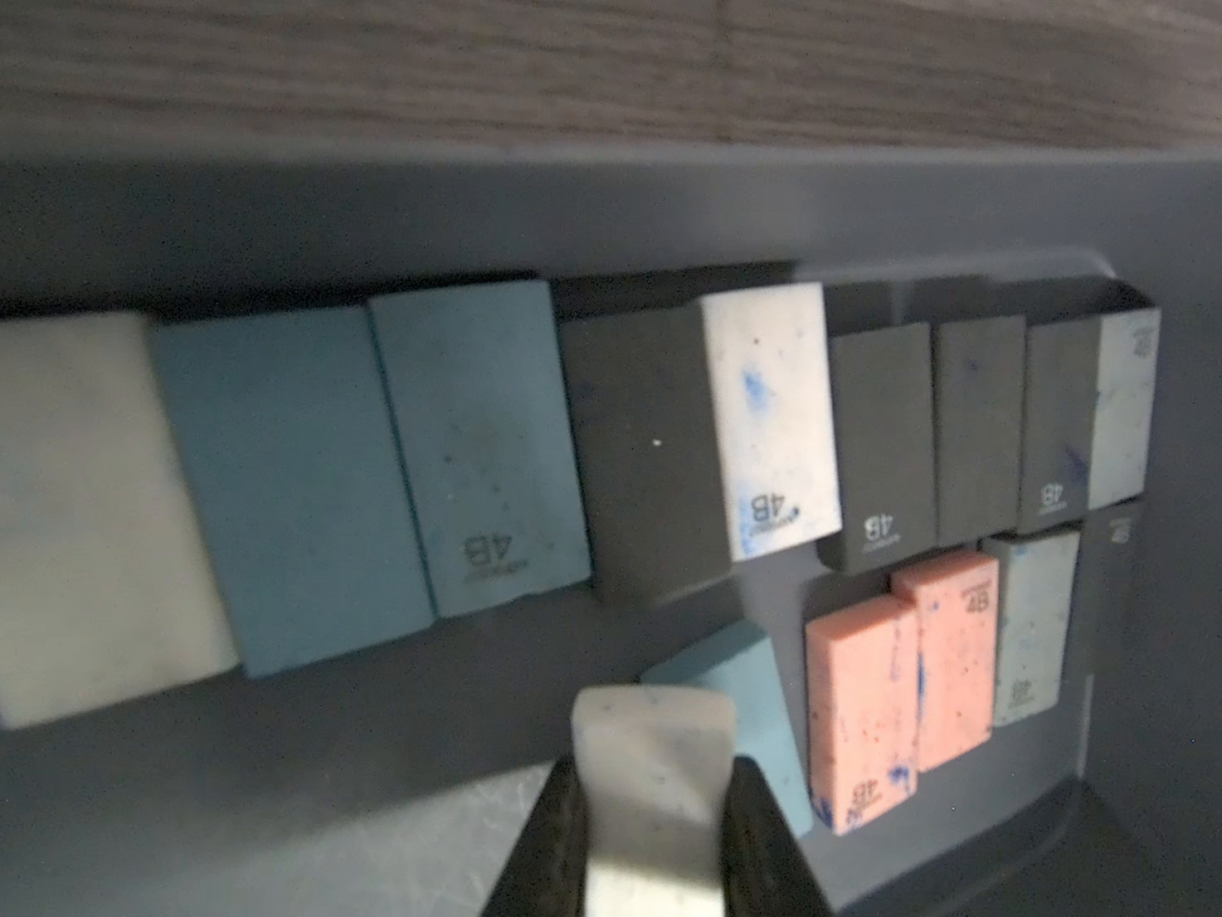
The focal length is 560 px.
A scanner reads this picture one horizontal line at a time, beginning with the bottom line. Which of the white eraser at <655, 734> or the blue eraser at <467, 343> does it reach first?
the white eraser
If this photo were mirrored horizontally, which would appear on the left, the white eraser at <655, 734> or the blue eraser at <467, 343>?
the white eraser
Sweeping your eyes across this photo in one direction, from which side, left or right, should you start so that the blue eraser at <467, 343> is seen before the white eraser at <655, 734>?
left
